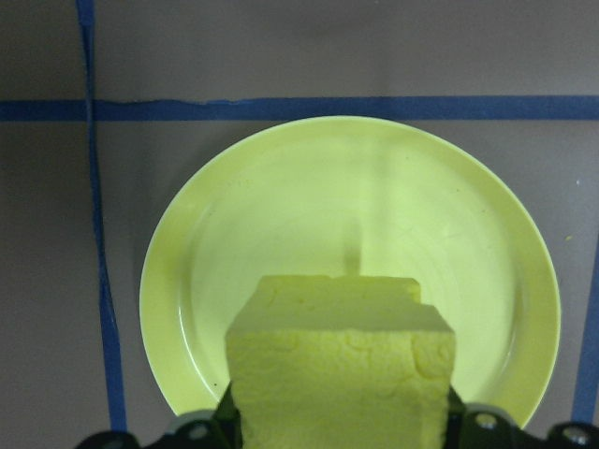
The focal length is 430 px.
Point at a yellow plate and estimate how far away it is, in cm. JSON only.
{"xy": [325, 195], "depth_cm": 20.7}
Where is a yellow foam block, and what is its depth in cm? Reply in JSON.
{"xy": [342, 360], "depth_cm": 11.9}
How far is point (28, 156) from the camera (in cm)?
22.5
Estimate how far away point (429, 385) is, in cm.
11.9
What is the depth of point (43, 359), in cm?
25.0
